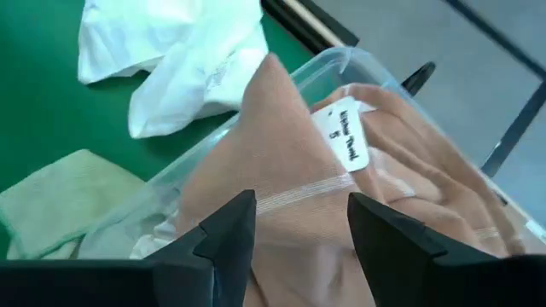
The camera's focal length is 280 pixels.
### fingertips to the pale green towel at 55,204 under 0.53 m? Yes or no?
Yes

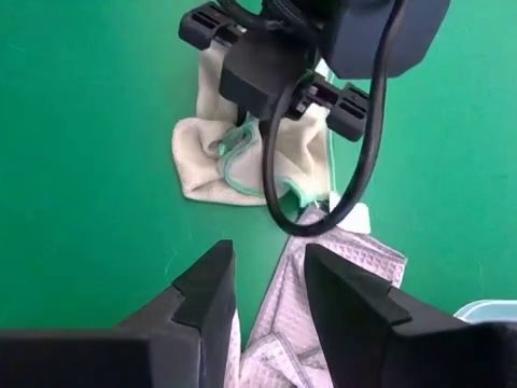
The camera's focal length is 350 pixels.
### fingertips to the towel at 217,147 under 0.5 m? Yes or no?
Yes

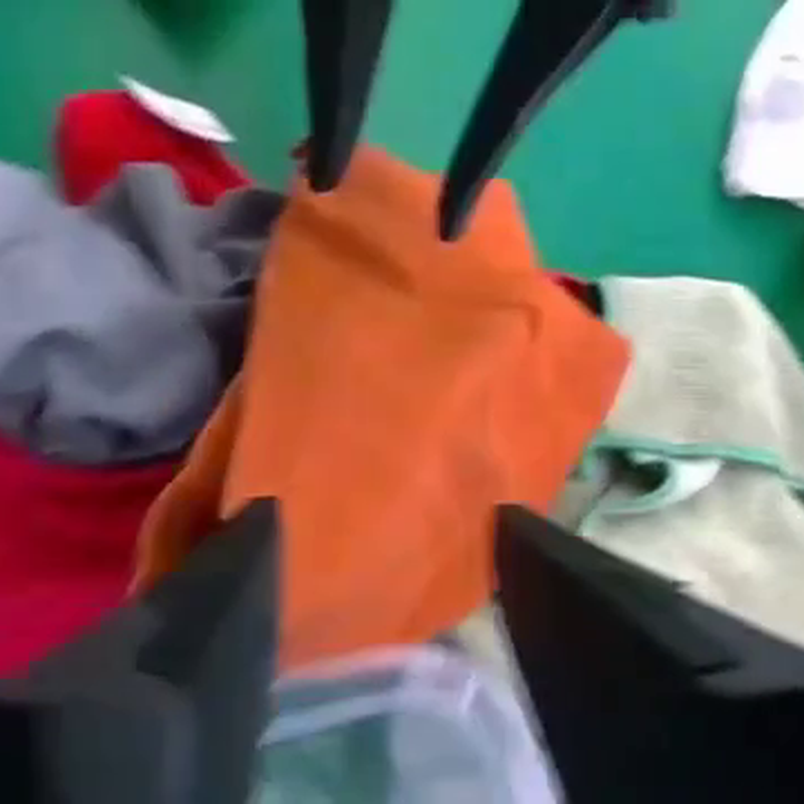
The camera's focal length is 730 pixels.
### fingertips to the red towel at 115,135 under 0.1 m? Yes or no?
No

